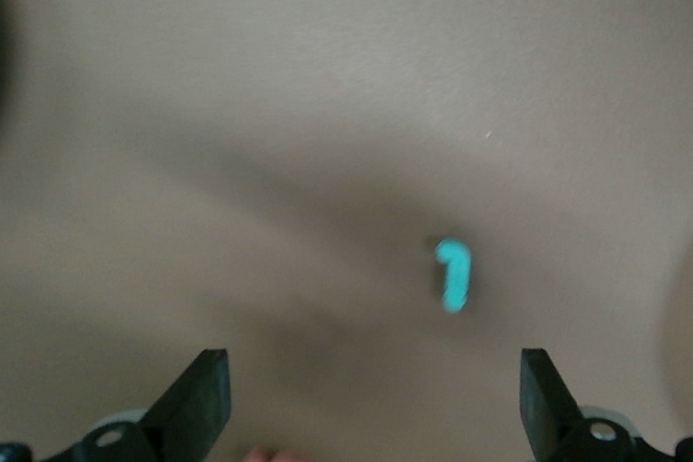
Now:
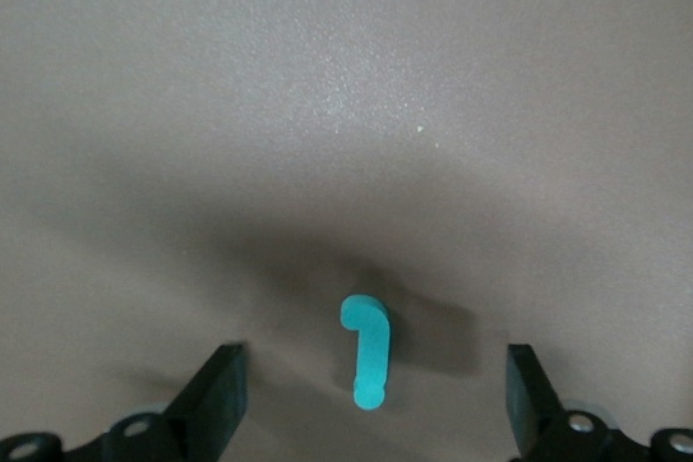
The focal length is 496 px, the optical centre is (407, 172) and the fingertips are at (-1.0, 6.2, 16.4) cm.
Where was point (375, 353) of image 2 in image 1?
[459, 277]
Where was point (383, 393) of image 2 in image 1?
[463, 302]
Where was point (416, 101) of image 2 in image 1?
[486, 115]
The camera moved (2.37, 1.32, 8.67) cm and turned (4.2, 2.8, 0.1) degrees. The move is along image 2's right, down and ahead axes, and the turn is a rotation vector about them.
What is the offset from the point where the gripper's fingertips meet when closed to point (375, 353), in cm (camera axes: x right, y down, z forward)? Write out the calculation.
Same point in image 1: (459, 277)
Lens distortion: small
With the camera's turn undone = (459, 277) rotated by (-4.2, -2.8, -0.1) degrees = (436, 315)
Parallax in x = 436 - 375 = 61 px
Pixels from centre = 436 - 407 = 29 px
Depth = (focal length · move right - pixels from centre · move ahead) / parallax = (496 · 2.37 - 29 · 8.67) / 61 = (1175.52 - 251.43) / 61 = 924.09 / 61 = 15.1 cm
Right of the camera = (x - centre x) · depth / focal length = (375 - 407) · 15.1 / 496 = -1.0 cm
Down from the camera = (y - centre y) · depth / focal length = (353 - 172) · 15.1 / 496 = 5.5 cm
From the fingertips = (right, down, depth) - fingertips = (-1.0, 5.5, 15.1) - (-1.0, 6.2, 16.4) = (0.0, -0.7, -1.3) cm
Would the fingertips close on that exact spot? yes
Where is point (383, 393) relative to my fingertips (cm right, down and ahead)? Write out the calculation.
Same point in image 1: (463, 302)
Lens distortion: small
With the camera's turn undone = (463, 302) rotated by (-4.2, -2.8, -0.1) degrees = (440, 341)
Parallax in x = 440 - 383 = 57 px
Pixels from centre = 440 - 407 = 33 px
Depth = (focal length · move right - pixels from centre · move ahead) / parallax = (496 · 2.37 - 33 · 8.67) / 57 = (1175.52 - 286.11) / 57 = 889.41 / 57 = 15.6 cm
Right of the camera = (x - centre x) · depth / focal length = (383 - 407) · 15.6 / 496 = -0.8 cm
Down from the camera = (y - centre y) · depth / focal length = (393 - 172) · 15.6 / 496 = 7.0 cm
From the fingertips = (right, down, depth) - fingertips = (-0.8, 7.0, 15.6) - (-1.0, 6.2, 16.4) = (0.2, 0.8, -0.8) cm
Would the fingertips close on that exact spot? yes
